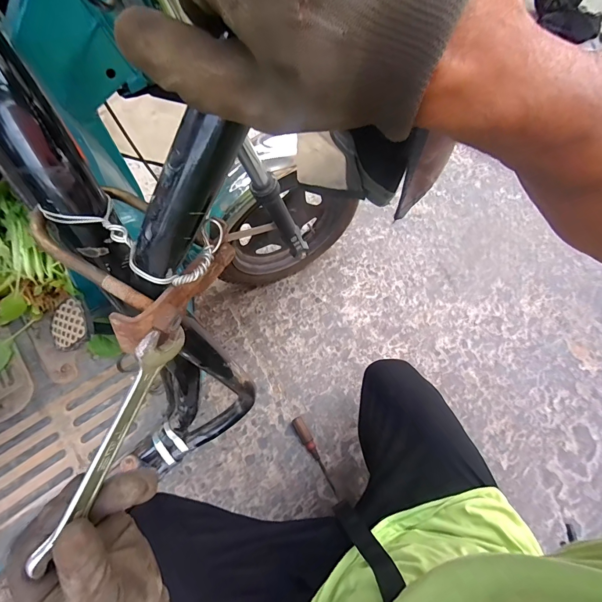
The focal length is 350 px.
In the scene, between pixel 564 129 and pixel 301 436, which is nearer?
pixel 564 129

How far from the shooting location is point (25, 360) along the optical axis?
0.631 meters

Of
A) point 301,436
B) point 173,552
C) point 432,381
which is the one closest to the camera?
point 173,552

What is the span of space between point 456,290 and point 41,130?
1.066 metres

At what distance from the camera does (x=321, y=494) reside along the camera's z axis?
0.784 m

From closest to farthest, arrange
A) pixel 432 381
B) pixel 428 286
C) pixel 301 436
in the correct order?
pixel 301 436
pixel 432 381
pixel 428 286

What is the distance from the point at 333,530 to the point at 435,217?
3.294 ft

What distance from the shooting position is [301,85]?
12.9cm

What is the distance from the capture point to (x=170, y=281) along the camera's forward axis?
215 mm

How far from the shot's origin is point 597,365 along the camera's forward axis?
3.194 ft

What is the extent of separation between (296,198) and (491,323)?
0.670 m

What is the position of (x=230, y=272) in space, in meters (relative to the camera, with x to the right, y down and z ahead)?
(-0.183, -0.074, 0.897)

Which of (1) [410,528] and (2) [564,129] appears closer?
(2) [564,129]

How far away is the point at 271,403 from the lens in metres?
0.878

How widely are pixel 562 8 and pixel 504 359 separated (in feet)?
6.621

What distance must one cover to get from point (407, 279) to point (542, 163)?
919mm

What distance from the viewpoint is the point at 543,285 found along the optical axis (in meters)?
1.049

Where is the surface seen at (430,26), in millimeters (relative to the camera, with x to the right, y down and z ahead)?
(45, -95, 120)

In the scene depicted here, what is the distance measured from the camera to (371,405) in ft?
2.241

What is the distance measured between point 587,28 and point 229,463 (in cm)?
259.0

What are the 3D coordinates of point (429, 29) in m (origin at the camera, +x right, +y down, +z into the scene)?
(0.045, -0.094, 0.121)

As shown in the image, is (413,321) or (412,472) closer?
(412,472)

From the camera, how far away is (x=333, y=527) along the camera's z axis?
0.539 m
